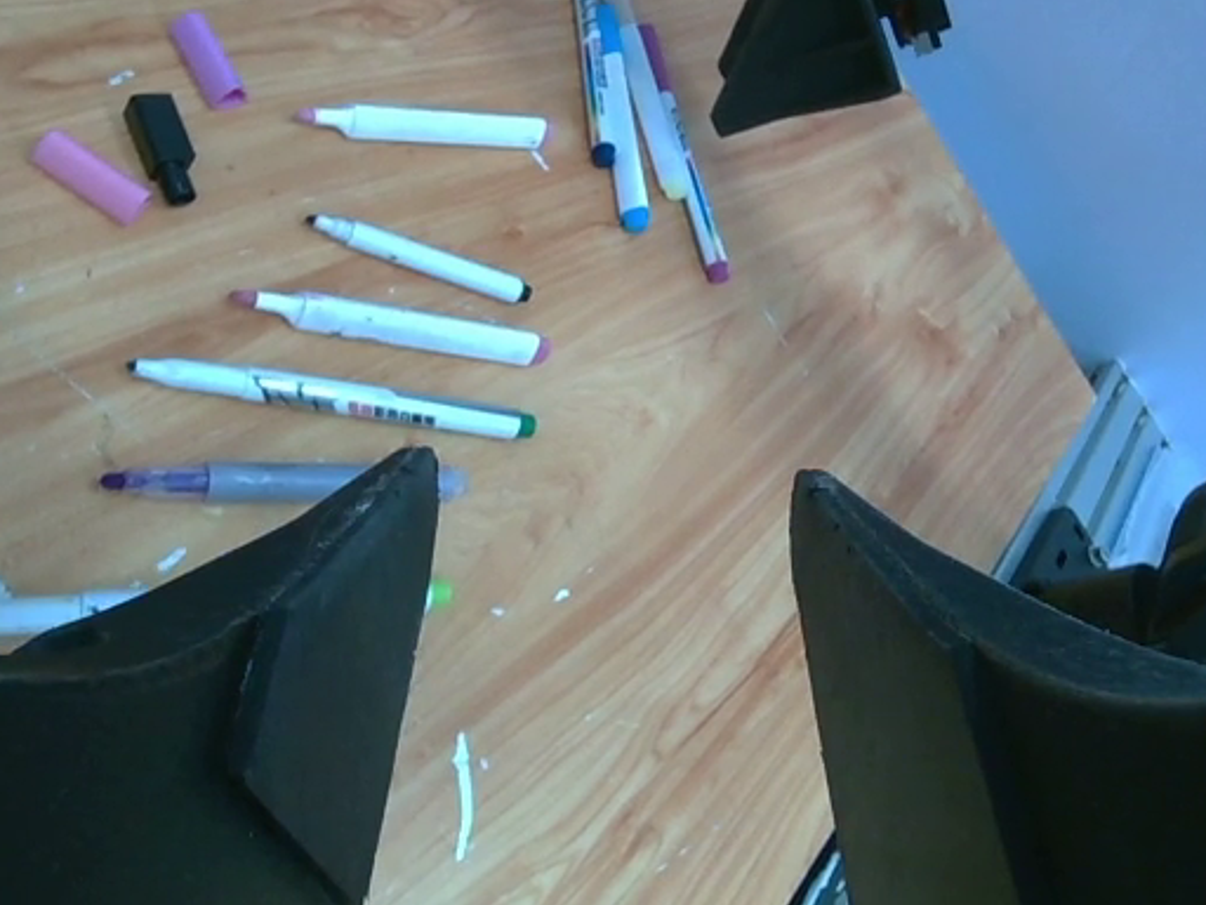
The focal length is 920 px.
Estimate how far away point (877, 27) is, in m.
0.341
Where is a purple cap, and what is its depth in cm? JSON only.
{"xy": [644, 29], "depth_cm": 46.1}
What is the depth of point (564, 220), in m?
0.385
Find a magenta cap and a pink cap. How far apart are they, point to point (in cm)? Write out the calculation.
Magenta cap: at (206, 57), depth ≈ 29.8 cm
Pink cap: at (60, 152), depth ≈ 25.7 cm
Gap across the image ≈ 4.6 cm
Depth gap = 29.8 - 25.7 = 4.1 cm
Straight-line distance = √(gap across the image² + depth gap²) = √(4.6² + 4.1²) = 6.2 cm
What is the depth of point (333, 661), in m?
0.098
